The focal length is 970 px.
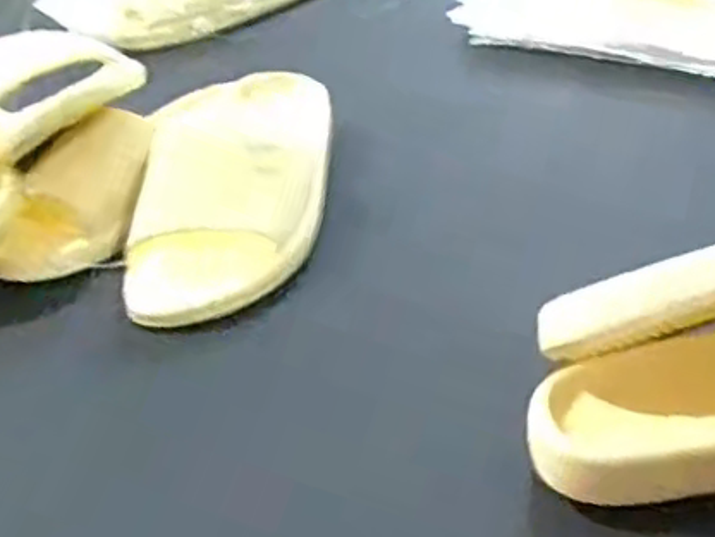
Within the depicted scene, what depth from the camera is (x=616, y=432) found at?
422 millimetres

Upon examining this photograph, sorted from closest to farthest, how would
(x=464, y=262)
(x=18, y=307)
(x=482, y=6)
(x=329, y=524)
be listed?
(x=329, y=524) < (x=464, y=262) < (x=18, y=307) < (x=482, y=6)

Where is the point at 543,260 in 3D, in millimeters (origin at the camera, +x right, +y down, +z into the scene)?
(119, -5, 608)

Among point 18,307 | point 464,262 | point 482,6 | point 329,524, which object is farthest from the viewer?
point 482,6

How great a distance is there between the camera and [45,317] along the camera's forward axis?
684 millimetres

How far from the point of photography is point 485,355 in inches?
23.00

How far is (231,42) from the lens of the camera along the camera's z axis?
100.8 centimetres

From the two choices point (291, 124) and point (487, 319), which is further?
point (291, 124)

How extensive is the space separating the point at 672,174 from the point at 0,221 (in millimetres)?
436

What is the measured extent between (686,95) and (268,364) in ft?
1.166

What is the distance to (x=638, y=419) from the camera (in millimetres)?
423

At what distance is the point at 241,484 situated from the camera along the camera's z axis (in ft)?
1.758

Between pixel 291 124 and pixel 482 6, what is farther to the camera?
pixel 482 6

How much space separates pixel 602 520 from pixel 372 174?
1.021 ft

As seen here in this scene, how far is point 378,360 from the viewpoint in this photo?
574 mm

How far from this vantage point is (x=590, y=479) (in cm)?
41.7

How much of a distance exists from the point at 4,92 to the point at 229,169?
0.570 ft

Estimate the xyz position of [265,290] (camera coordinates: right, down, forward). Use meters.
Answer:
(-0.052, 0.012, 0.587)

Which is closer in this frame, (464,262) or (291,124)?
(464,262)

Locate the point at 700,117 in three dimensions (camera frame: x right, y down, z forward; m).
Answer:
(0.240, -0.105, 0.650)

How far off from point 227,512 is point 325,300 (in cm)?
12.9

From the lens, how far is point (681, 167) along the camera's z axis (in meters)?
0.626

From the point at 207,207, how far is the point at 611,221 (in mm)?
255
